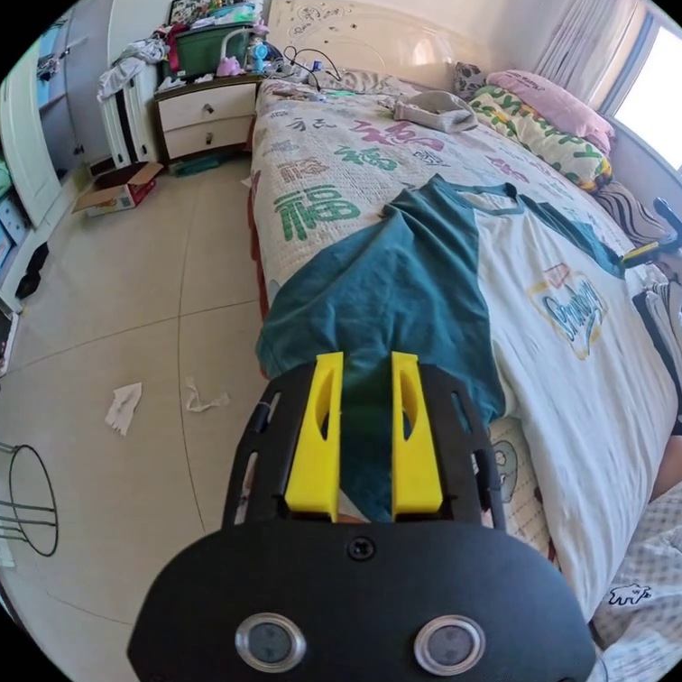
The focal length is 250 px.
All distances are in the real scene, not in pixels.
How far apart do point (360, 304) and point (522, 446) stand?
16.4 cm

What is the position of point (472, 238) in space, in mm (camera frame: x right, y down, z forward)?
(150, -121, 255)

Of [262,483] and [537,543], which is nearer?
[262,483]

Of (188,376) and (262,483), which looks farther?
(188,376)

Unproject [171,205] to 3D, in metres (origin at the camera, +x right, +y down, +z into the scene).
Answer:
(-0.793, -0.620, 0.930)

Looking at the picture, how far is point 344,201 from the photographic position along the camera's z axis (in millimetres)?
275

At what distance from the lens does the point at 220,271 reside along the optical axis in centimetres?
77.3

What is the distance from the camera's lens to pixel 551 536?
10.4cm

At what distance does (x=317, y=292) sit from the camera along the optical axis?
7.91 inches

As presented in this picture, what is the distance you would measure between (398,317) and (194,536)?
2.131 ft

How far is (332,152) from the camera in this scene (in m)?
0.360

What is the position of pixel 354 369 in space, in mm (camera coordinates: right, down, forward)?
(9, 19, 167)

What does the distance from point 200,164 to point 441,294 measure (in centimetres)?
149.6

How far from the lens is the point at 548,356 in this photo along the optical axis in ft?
0.652

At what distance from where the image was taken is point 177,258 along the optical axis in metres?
0.784

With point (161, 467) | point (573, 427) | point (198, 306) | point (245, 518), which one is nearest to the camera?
point (245, 518)

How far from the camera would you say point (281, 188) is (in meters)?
0.301

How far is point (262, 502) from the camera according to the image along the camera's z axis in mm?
59

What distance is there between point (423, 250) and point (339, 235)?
8.4 centimetres

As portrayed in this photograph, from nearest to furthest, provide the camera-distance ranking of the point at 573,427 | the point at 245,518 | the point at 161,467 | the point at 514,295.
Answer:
the point at 245,518 → the point at 573,427 → the point at 514,295 → the point at 161,467

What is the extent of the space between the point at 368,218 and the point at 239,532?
283 mm

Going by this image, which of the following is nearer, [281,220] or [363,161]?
[281,220]

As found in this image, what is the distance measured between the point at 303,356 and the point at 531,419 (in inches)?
6.82
